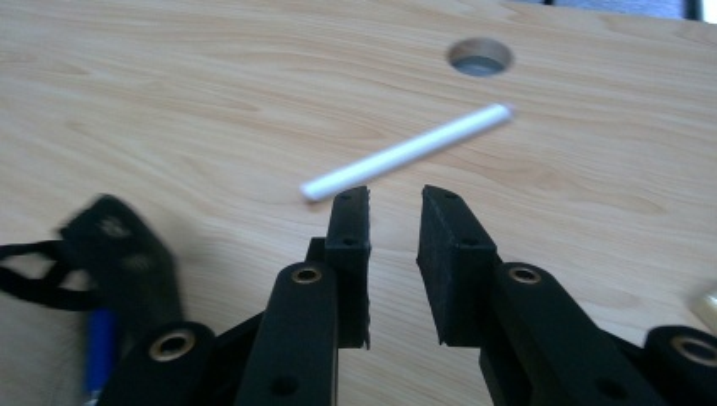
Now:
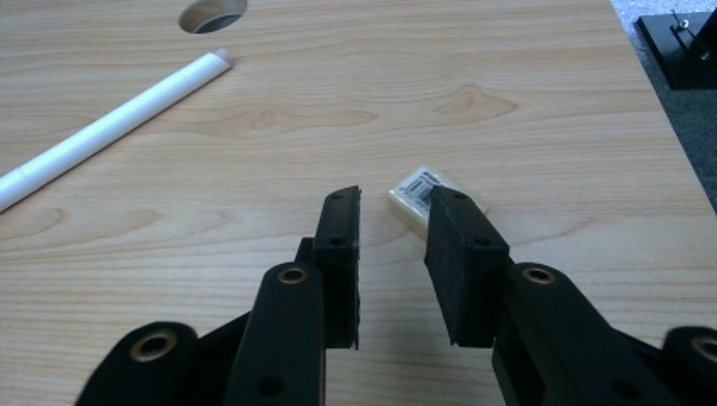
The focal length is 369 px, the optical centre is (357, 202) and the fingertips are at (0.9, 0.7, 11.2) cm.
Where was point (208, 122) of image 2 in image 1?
[493, 169]
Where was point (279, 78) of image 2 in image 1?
[558, 144]
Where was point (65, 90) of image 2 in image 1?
[350, 99]
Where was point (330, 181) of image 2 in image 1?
[623, 262]
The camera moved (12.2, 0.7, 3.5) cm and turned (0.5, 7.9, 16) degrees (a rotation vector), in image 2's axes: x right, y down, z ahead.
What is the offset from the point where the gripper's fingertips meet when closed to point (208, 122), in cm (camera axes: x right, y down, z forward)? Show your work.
Same point in image 1: (493, 169)
Lens distortion: small
Without the rotation = (493, 169) rotated by (-0.5, -7.9, -16) degrees = (425, 145)
Disparity in x = 425 - 208 = 217 px
Pixels from centre = 425 - 357 = 68 px
Depth = (focal length * move right - pixels from centre * move ahead) / disparity = (369 * 12.2 - 68 * 3.5) / 217 = (4501.8 - 238) / 217 = 4263.8 / 217 = 19.6 cm
Right of the camera = (x - centre x) * depth / focal length = (208 - 357) * 19.6 / 369 = -7.9 cm
Down from the camera = (y - centre y) * depth / focal length = (122 - 202) * 19.6 / 369 = -4.2 cm
From the fingertips = (right, down, depth) - fingertips = (-7.9, -4.2, 19.6) - (0.9, 0.7, 11.2) = (-8.8, -4.9, 8.4) cm
Between the fingers? no
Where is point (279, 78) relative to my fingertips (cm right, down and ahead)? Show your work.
Same point in image 1: (558, 144)
Lens distortion: small
Without the rotation = (558, 144) rotated by (-0.5, -7.9, -16) degrees = (475, 107)
Disparity in x = 475 - 279 = 196 px
Pixels from centre = 475 - 357 = 118 px
Depth = (focal length * move right - pixels from centre * move ahead) / disparity = (369 * 12.2 - 118 * 3.5) / 196 = (4501.8 - 413) / 196 = 4088.8 / 196 = 20.9 cm
Right of the camera = (x - centre x) * depth / focal length = (279 - 357) * 20.9 / 369 = -4.4 cm
Down from the camera = (y - centre y) * depth / focal length = (78 - 202) * 20.9 / 369 = -7.0 cm
From the fingertips = (right, down, depth) - fingertips = (-4.4, -7.0, 20.9) - (0.9, 0.7, 11.2) = (-5.3, -7.7, 9.7) cm
Between the fingers? no
